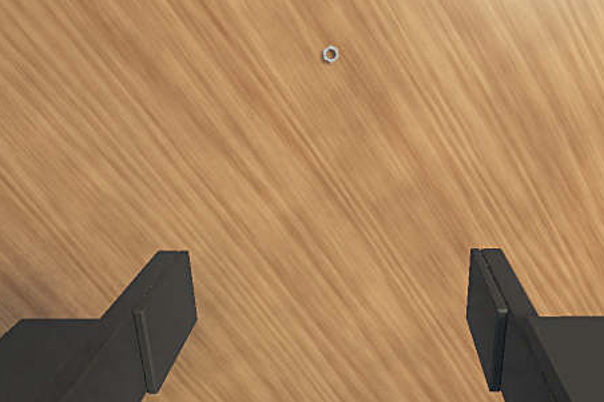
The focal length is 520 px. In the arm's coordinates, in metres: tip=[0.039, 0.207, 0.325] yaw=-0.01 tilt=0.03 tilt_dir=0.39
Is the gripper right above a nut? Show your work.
Nut: pixel (336, 54)
Where the gripper would land: (344, 117)
Gap right in the image ≈ -0.004 m
Gap up in the image ≈ 0.044 m
Image right, in the arm's axes = (cos(yaw), sin(yaw)) = (cos(-0.01), sin(-0.01)) = (1.000, -0.010)
Image up, in the arm's axes = (-sin(yaw), cos(yaw)) = (0.010, 1.000)
Move = gap right · image right + gap up · image up = -0.004 · (1.000, -0.010) + 0.044 · (0.010, 1.000) = (-0.004, 0.044) m
Goal = tip + move = (0.039, 0.207) + (-0.004, 0.044) = (0.035, 0.251) m
Distance to move = √((-0.004)² + 0.044²) = 0.044 m
Lined up (within 0.02 m)? 0.044 ≥ 0.02, so no
